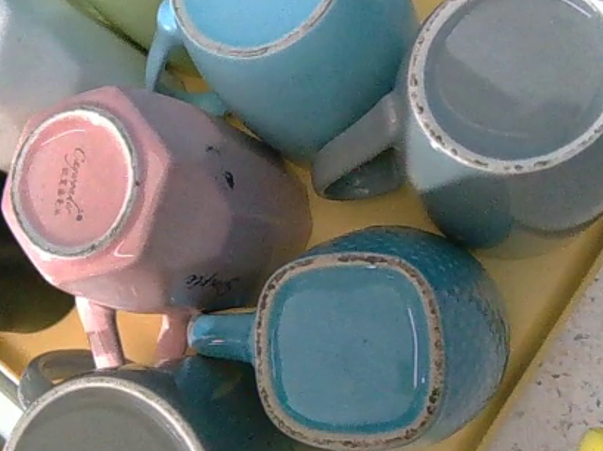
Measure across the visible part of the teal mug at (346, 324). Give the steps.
Physical span ≈ 5.5 cm
Edges: (305, 254), (417, 443)
Apparent span = √((417 - 305)² + (443 - 254)²) = 220 px
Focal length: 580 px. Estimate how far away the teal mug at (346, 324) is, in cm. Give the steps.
Distance = focal length · physical span / apparent span = 580 · 5.5 / 220 = 14.5 cm
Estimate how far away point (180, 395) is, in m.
0.161
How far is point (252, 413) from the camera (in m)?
0.183
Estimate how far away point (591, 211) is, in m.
0.171
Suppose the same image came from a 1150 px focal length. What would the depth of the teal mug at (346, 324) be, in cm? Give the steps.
Distance = focal length · physical span / apparent span = 1150 · 5.5 / 220 = 28.8 cm
